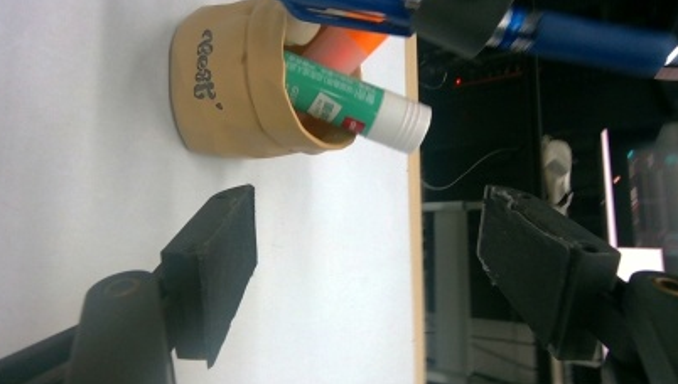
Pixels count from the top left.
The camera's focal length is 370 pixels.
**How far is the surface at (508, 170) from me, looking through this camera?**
About 1.56 m

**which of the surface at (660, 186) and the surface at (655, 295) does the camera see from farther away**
The surface at (660, 186)

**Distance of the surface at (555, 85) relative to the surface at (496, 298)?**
About 0.91 m

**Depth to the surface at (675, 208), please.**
About 1.28 m

